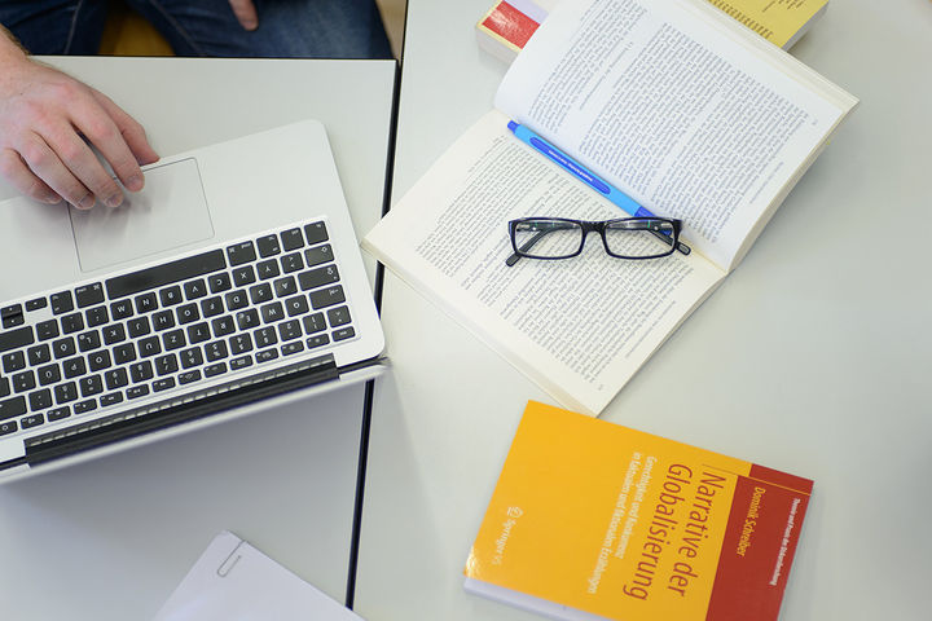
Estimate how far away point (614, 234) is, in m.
0.821
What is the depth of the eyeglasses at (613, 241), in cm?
80.3
